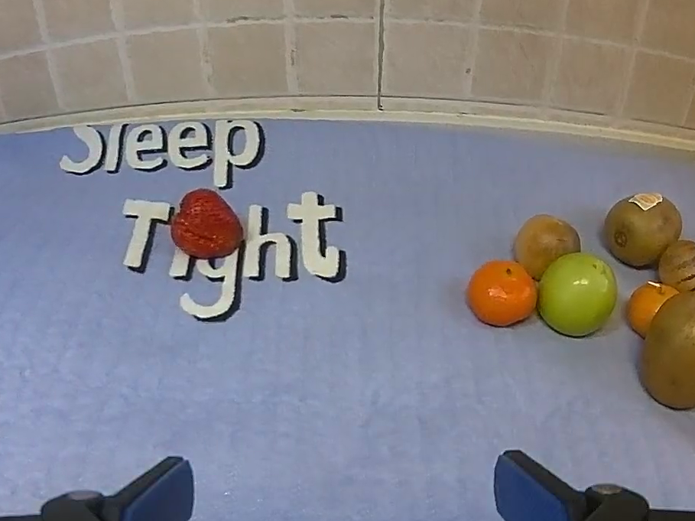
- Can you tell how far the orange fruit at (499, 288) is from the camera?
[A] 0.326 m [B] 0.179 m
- A
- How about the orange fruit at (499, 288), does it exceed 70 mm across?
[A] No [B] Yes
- A
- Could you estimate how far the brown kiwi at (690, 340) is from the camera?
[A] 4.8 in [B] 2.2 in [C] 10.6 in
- C
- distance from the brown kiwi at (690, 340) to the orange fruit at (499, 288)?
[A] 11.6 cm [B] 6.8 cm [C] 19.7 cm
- A
